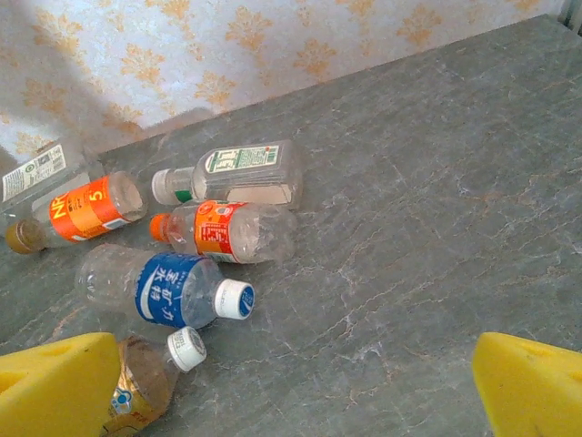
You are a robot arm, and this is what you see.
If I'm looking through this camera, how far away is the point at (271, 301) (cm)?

32.2 centimetres

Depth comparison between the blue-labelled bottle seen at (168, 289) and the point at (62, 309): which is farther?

the point at (62, 309)

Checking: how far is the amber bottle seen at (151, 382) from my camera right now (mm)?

255 millimetres

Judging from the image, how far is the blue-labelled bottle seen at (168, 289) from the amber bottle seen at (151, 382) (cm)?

6.7 centimetres

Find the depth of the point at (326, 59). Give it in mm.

481 millimetres

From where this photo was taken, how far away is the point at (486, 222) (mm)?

317 millimetres

